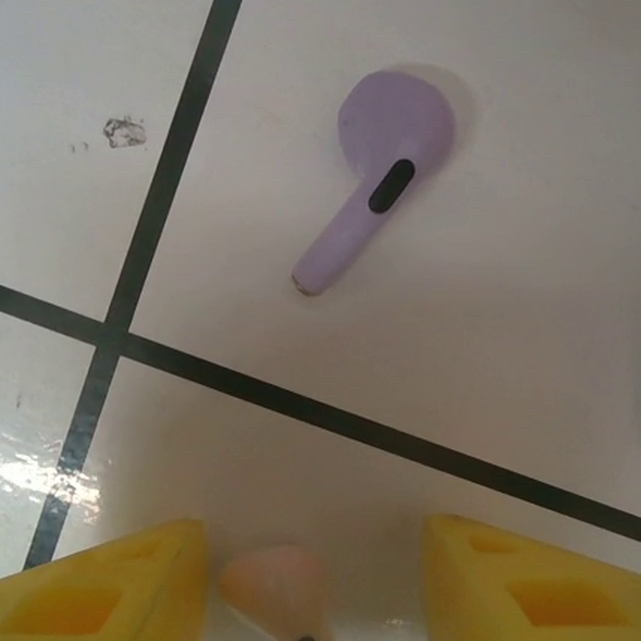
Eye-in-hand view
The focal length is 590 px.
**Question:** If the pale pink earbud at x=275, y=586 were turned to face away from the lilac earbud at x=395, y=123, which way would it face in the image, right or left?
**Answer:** left

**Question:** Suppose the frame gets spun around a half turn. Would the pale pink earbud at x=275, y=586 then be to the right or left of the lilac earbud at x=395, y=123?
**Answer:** right

